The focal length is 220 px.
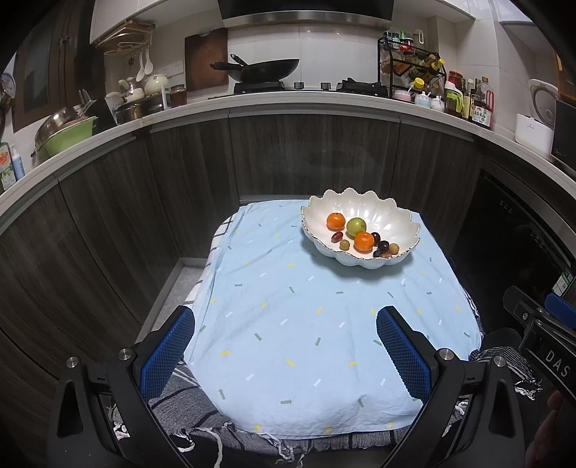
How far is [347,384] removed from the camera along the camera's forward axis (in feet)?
0.860

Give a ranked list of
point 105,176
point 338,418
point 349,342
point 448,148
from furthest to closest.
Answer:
point 448,148 > point 105,176 > point 349,342 > point 338,418

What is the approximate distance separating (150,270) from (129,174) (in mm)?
421

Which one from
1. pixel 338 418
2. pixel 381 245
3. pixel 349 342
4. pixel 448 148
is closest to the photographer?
pixel 338 418

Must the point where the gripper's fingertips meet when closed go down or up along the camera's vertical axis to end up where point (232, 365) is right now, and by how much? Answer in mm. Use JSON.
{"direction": "down", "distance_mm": 149}

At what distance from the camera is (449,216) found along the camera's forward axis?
0.807 m

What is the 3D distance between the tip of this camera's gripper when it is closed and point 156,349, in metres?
0.080

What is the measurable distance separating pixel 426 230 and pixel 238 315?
535 millimetres

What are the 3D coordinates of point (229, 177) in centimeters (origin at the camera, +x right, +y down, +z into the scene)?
(-21.2, -25.8, 80.6)

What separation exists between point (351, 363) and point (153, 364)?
304mm

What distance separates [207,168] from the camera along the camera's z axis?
785mm

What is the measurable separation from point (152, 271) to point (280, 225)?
25.75 inches

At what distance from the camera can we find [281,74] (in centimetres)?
75.7

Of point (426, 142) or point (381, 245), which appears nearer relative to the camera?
point (381, 245)

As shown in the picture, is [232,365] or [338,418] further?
[232,365]

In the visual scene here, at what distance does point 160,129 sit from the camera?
2.223 feet

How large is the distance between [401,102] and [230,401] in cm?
87.8

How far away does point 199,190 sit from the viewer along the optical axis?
0.849 metres

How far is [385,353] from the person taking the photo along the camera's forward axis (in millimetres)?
295

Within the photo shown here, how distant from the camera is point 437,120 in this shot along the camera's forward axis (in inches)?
21.60

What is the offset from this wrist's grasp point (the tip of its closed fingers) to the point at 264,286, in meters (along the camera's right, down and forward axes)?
(-0.039, 0.045, 0.292)

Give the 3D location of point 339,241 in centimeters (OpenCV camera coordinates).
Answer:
(12.9, -0.8, 51.7)

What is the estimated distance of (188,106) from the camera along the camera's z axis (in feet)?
2.003

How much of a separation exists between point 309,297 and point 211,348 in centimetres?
19.7

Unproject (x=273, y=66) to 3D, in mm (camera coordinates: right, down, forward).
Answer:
(-48, -736, 693)

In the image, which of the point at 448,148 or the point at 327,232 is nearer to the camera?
the point at 327,232

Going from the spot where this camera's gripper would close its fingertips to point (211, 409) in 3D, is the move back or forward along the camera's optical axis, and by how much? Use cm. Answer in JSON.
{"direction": "forward", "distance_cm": 9.0}
